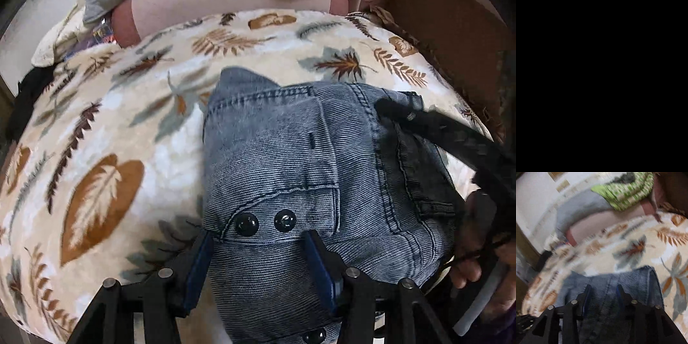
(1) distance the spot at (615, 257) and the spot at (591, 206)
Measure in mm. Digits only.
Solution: 477
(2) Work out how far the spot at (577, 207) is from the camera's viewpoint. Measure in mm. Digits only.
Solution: 556
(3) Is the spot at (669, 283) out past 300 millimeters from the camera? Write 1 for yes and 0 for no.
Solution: 0
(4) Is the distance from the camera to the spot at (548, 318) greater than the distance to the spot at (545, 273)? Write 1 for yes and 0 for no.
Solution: 0
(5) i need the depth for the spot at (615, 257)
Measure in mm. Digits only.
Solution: 286
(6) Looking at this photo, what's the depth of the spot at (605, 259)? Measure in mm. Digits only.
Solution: 310
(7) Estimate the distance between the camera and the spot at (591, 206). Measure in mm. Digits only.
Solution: 526
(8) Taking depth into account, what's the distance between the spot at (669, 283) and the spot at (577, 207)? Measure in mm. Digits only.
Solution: 724
